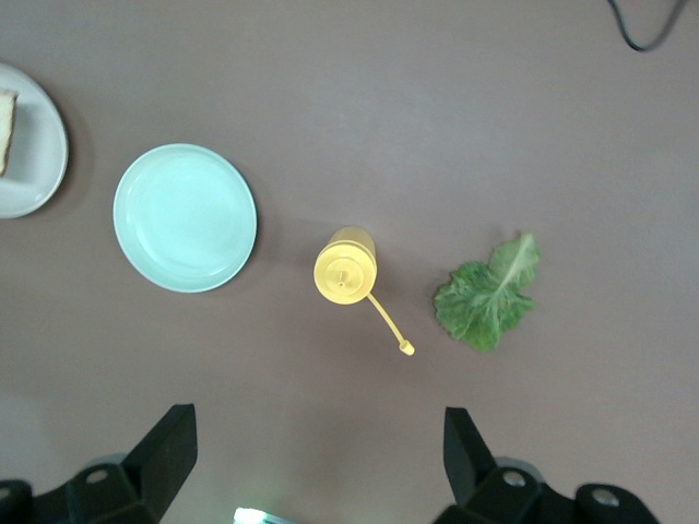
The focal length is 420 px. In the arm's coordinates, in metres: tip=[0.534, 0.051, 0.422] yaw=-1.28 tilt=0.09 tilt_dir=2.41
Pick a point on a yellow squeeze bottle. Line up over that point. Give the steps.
Yellow squeeze bottle: at (345, 266)
Going straight down, the gripper lands at: (357, 283)
Error right in the picture ≈ -0.012 m
Error up in the picture ≈ 0.016 m
Picture right, in the arm's axes = (cos(yaw), sin(yaw)) = (cos(-1.28), sin(-1.28)) = (0.287, -0.958)
Picture up, in the arm's axes = (-sin(yaw), cos(yaw)) = (0.958, 0.287)
Move = error right · picture right + error up · picture up = -0.012 · (0.287, -0.958) + 0.016 · (0.958, 0.287) = (0.012, 0.016) m
Target = tip + move = (0.534, 0.051) + (0.012, 0.016) = (0.546, 0.067) m
Length of the move = √(0.012² + 0.016²) = 0.02000 m
Lined up before moving (within 0.02 m)? 0.02000 ≥ 0.02, so no
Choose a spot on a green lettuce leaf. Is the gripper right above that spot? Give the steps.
Green lettuce leaf: at (478, 305)
Going straight down, the gripper lands at: (357, 283)
Error right in the picture ≈ 0.153 m
Error up in the picture ≈ -0.063 m
Picture right, in the arm's axes = (cos(yaw), sin(yaw)) = (cos(-1.28), sin(-1.28)) = (0.287, -0.958)
Picture up, in the arm's axes = (-sin(yaw), cos(yaw)) = (0.958, 0.287)
Move = error right · picture right + error up · picture up = 0.153 · (0.287, -0.958) + (-0.063) · (0.958, 0.287) = (-0.016, -0.165) m
Target = tip + move = (0.534, 0.051) + (-0.016, -0.165) = (0.518, -0.114) m
Length of the move = √((-0.016)² + (-0.165)²) = 0.166 m
Lined up (within 0.02 m)? 0.166 ≥ 0.02, so no
